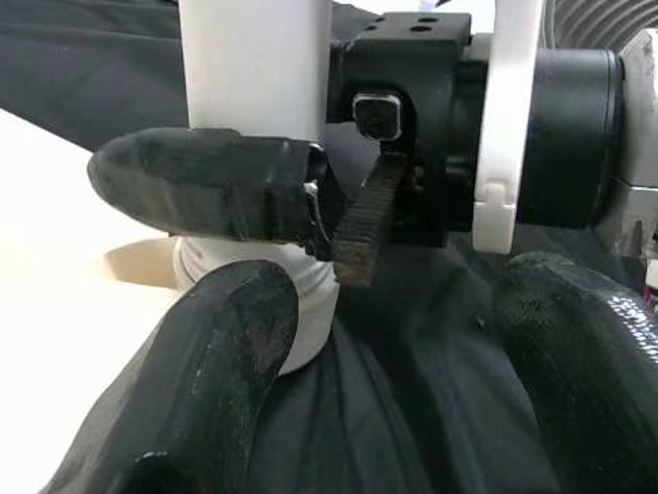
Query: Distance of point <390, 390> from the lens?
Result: ~181 mm
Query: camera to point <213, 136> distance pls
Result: ~129 mm
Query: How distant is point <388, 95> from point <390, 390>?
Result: ~98 mm
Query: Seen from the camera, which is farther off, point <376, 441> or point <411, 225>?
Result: Point <376, 441>
